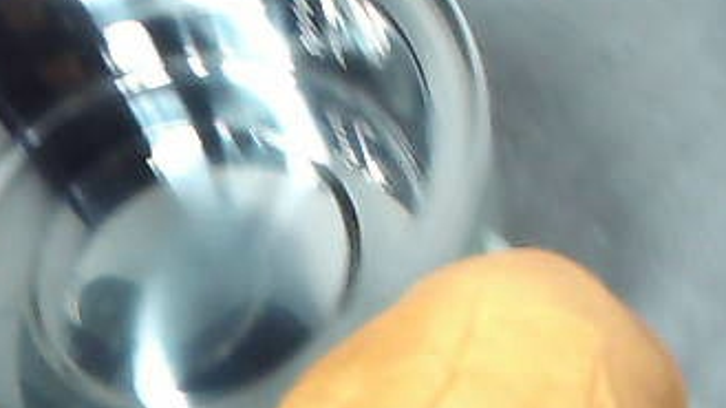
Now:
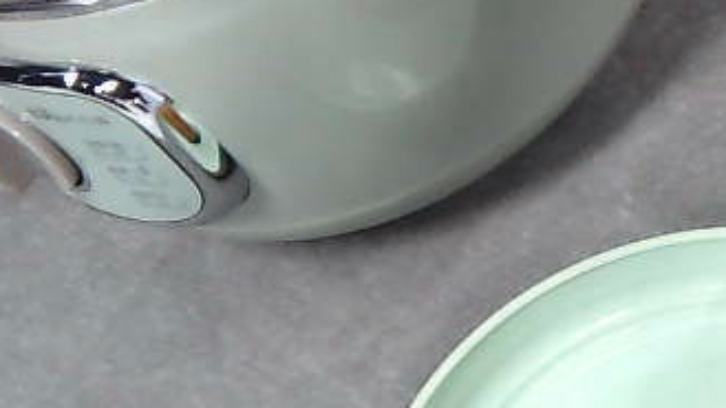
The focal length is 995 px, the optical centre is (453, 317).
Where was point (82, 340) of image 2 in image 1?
out of view
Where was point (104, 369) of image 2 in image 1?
out of view
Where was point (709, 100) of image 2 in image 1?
out of view
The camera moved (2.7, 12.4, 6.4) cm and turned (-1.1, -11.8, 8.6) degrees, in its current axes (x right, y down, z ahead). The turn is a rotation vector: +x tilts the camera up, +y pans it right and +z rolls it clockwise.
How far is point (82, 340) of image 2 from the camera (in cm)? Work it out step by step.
Same point in image 1: out of view, so can't triangulate
Depth by eye ≈ 36.2 cm
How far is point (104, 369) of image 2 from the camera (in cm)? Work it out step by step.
Same point in image 1: out of view, so can't triangulate
Depth by eye ≈ 35.4 cm
